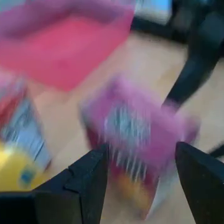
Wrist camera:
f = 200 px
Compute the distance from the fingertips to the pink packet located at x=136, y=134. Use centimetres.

About 1.6 centimetres

